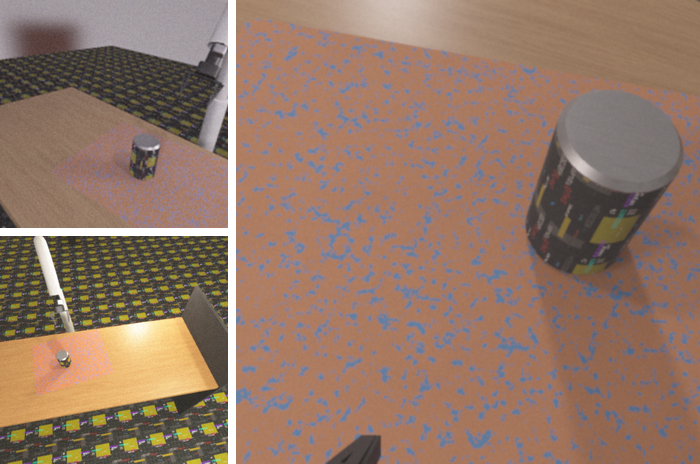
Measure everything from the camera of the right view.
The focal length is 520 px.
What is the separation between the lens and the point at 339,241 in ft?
1.180

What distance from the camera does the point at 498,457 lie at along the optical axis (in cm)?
29.8

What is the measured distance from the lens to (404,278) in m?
0.350

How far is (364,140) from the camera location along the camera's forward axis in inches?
15.89

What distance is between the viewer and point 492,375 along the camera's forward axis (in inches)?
12.65

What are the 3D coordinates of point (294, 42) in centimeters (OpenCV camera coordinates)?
(-14.1, -15.5, 44.8)

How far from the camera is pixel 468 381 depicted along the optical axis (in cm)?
31.9

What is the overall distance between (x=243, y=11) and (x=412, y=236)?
25.8cm

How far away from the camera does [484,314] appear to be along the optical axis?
0.341m

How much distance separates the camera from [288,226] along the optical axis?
362 mm

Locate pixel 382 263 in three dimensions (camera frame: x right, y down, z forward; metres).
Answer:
(-0.056, 0.021, 0.354)

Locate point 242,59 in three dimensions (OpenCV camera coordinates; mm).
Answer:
(-176, -135, 434)

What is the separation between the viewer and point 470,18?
0.486 metres
